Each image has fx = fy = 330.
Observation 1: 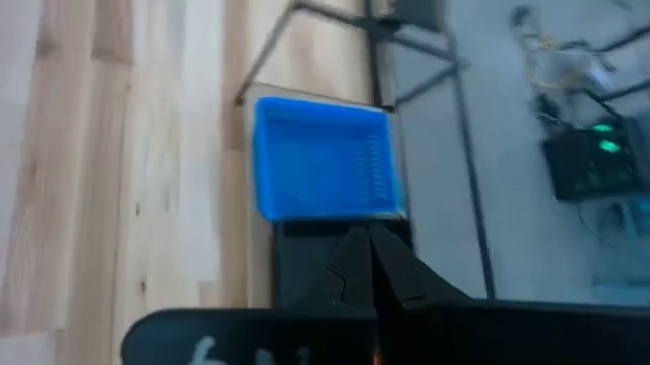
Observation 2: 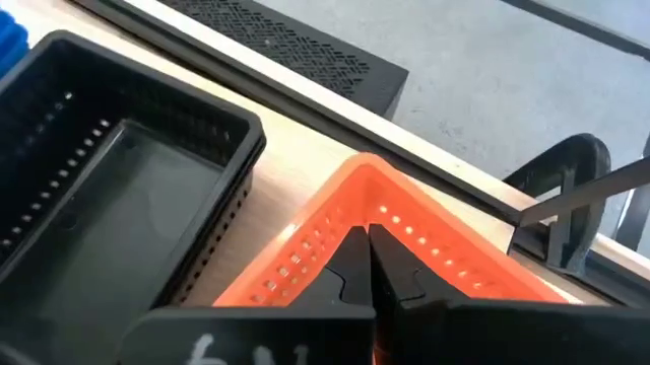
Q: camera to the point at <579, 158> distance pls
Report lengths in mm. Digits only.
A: 215
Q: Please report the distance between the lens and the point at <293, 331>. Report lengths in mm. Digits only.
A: 34
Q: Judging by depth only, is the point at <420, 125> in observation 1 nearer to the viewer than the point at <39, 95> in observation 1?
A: No.
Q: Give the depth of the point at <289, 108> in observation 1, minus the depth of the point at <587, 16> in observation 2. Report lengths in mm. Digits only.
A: -1104
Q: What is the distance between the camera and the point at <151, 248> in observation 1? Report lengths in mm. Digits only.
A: 332
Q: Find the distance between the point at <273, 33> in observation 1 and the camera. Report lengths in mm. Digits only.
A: 456
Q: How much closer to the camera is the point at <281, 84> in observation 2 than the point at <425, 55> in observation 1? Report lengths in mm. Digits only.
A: 1772
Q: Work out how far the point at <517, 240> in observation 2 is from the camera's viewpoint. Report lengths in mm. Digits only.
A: 215
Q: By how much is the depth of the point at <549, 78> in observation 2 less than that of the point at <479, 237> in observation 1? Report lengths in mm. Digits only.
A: 601
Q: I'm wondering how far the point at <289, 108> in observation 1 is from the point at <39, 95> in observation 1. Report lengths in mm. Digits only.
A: 239
